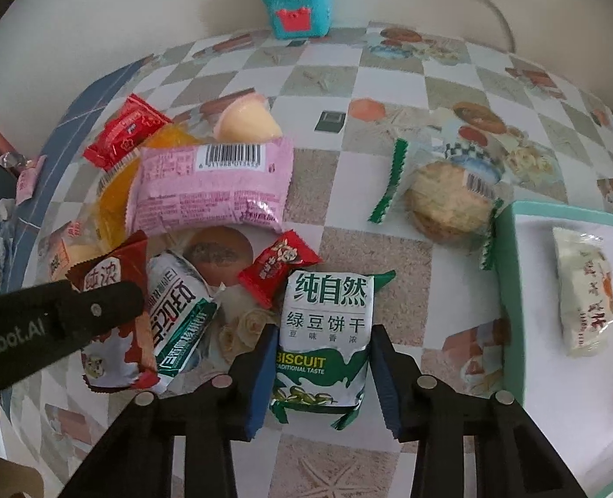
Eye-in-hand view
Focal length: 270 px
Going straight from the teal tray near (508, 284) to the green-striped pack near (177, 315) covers 0.178 metres.
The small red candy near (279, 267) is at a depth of 0.140 metres.
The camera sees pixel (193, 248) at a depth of 0.168 metres.
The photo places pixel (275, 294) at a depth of 0.142 metres.
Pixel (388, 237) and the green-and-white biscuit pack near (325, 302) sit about 0.061 metres from each other.
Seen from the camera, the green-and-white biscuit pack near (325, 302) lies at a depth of 0.114 metres.
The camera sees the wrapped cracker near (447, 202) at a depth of 0.131 metres.
